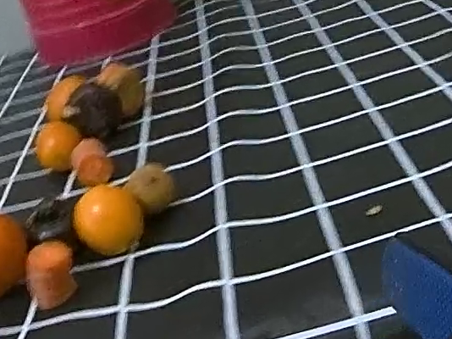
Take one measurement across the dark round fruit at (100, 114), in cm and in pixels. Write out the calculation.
Physical size ≈ 3.6 cm
Opposite edges: (74, 94), (117, 126)
Size in pixels = √((117 − 74)² + (126 − 94)²) = 54 px
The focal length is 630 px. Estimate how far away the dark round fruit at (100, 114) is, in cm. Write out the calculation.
Distance from the camera = focal length × physical size ÷ size in pixels = 630 × 3.6 ÷ 54 = 42.0 cm
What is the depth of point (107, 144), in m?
0.415
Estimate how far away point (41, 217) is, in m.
0.304
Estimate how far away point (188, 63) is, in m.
0.510
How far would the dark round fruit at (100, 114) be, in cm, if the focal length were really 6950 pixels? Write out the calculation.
Distance from the camera = focal length × physical size ÷ size in pixels = 6950 × 3.6 ÷ 54 = 463.3 cm
